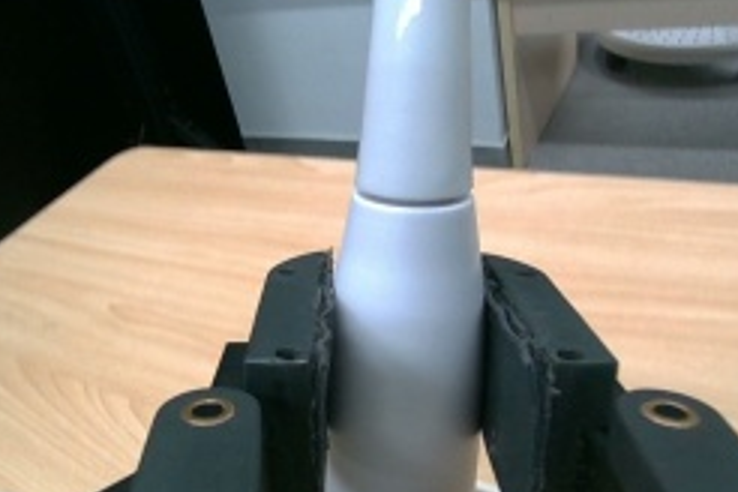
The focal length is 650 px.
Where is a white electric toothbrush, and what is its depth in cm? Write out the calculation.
Pixel: (406, 271)
Edges: (337, 264), (481, 271)
Apparent size = √((481 − 337)² + (271 − 264)²) = 144 px
Real size ≈ 2.0 cm
Depth = focal length × real size ÷ apparent size = 650 × 2.0 ÷ 144 = 9.0 cm
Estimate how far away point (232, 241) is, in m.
0.428
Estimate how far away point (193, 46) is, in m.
1.492
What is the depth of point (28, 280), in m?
0.446
